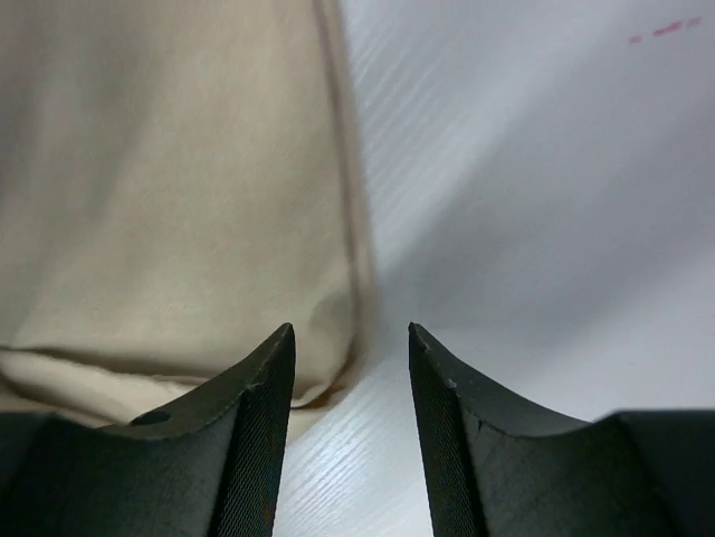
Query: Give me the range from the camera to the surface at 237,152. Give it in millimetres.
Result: Approx. 140 millimetres.
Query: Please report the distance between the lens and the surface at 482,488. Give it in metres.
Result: Approx. 0.065 metres.
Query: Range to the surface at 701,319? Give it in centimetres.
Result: Approx. 13.5 centimetres.
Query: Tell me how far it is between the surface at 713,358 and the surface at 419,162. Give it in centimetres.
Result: Approx. 11.4 centimetres.
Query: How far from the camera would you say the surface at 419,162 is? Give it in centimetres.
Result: Approx. 13.0 centimetres.
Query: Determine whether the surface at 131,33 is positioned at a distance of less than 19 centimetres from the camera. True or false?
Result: True.
